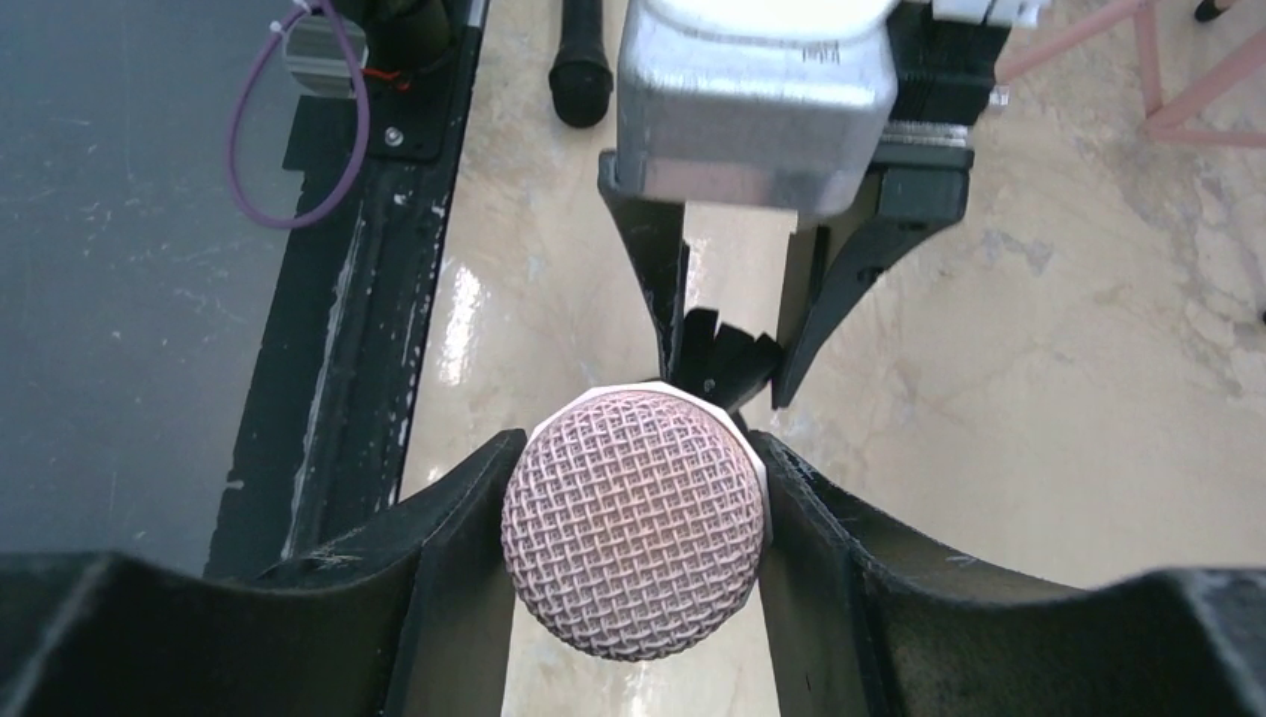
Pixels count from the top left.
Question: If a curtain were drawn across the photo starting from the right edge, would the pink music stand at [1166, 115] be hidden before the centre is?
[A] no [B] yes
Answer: [B]

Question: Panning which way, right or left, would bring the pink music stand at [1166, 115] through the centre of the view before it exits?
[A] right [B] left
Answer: [A]

